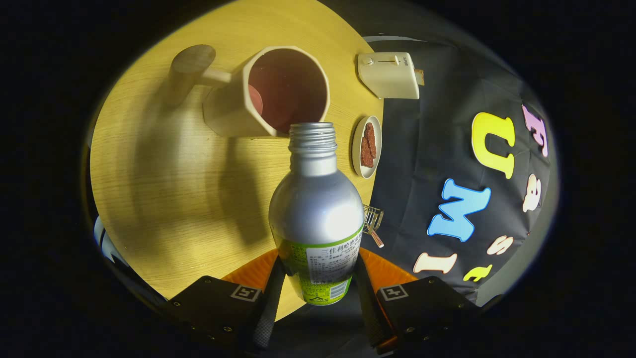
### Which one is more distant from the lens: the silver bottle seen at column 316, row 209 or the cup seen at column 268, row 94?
cup

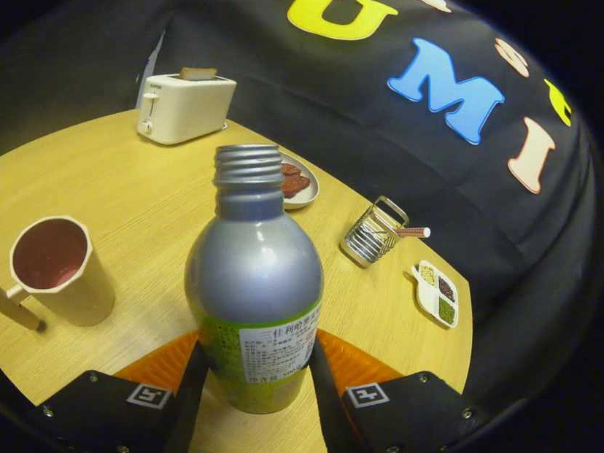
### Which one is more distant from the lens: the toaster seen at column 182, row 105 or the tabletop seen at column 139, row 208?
toaster

